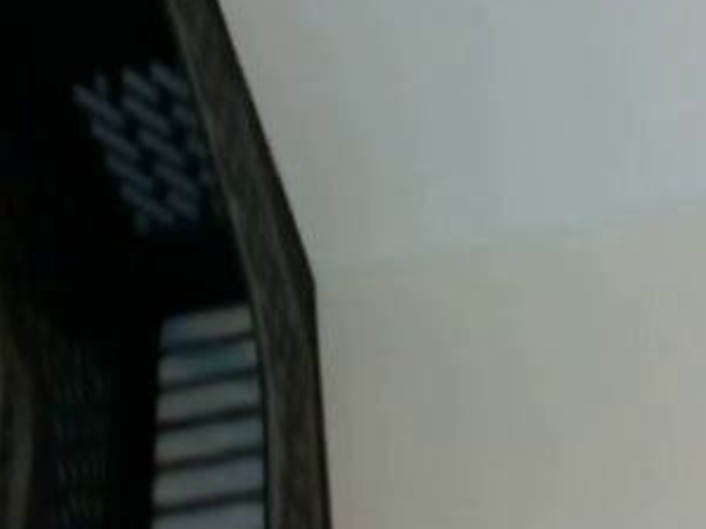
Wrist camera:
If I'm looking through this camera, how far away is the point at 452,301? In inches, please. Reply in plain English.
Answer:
Looks like 25.0 inches.
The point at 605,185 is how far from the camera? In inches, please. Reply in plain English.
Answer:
Estimated at 25.4 inches.
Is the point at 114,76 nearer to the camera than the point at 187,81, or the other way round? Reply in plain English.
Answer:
The point at 187,81 is in front.
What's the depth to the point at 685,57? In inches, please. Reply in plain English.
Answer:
Around 23.8 inches.
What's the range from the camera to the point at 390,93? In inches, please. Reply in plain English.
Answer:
It's 23.9 inches away.
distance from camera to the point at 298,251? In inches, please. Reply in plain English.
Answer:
It's 24.8 inches away.
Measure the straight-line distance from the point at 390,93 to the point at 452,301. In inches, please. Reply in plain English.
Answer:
Estimated: 3.8 inches.
